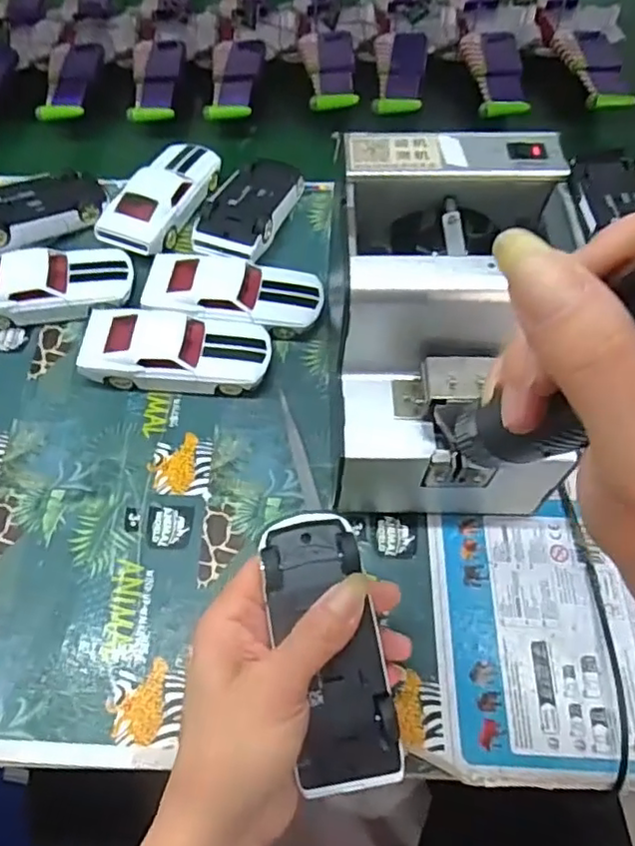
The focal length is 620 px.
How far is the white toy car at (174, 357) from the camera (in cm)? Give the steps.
Opposite edges: (80, 344), (271, 360)
Physical span ≈ 13.3 cm
Span in pixels = sqrt((271 - 80)^2 + (360 - 344)^2) = 192 px
Distance from the camera = focal length * physical span / span in pixels = 620 * 13.3 / 192 = 42.9 cm
